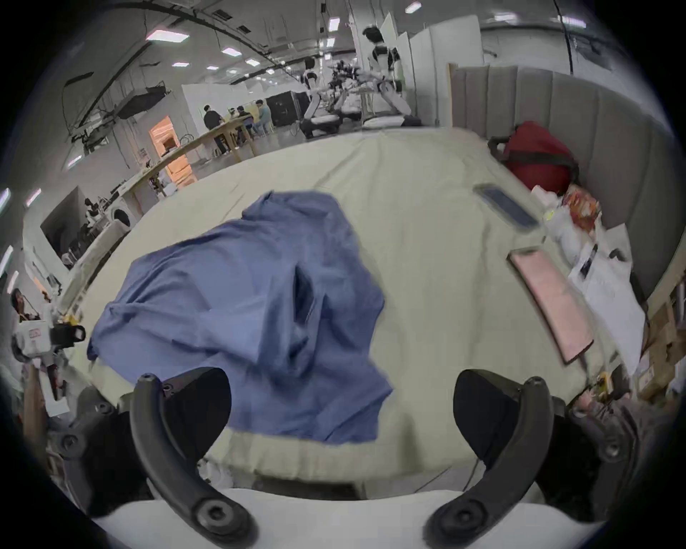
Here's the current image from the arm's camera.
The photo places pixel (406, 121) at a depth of 1.8 metres.
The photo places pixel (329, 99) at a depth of 3.6 metres.
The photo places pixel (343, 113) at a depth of 3.5 metres.
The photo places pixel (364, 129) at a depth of 2.0 metres.
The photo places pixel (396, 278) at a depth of 0.2 metres.
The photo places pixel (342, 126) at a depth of 3.5 metres.
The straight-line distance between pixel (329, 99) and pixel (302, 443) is 5.4 metres.
